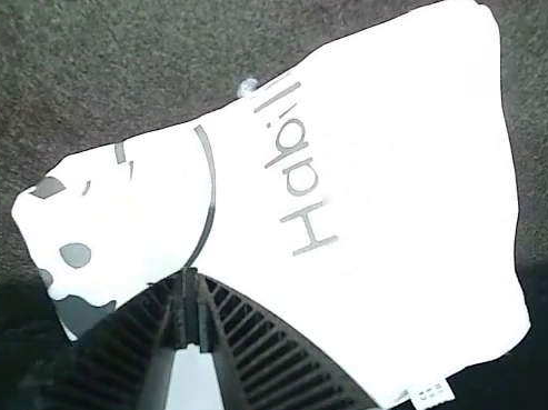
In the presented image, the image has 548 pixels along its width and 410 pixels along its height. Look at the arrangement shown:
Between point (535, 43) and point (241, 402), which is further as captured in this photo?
point (535, 43)

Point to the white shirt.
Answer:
(374, 168)

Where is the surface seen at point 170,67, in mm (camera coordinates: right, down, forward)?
(-37, -49, 180)

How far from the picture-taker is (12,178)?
186 millimetres

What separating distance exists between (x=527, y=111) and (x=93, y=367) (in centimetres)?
16.8

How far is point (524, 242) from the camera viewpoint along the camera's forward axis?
198 millimetres

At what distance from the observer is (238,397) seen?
9.0cm

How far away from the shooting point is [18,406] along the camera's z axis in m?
0.079

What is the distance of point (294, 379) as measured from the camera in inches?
3.67

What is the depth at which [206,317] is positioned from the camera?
0.397ft

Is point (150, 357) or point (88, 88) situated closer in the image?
point (150, 357)

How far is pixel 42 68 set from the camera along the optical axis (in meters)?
0.180

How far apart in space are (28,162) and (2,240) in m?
0.033

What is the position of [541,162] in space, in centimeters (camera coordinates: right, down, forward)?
(9.7, -1.5, 19.2)

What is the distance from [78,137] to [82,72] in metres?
0.023

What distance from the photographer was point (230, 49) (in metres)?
0.179

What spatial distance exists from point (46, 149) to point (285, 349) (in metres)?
0.130
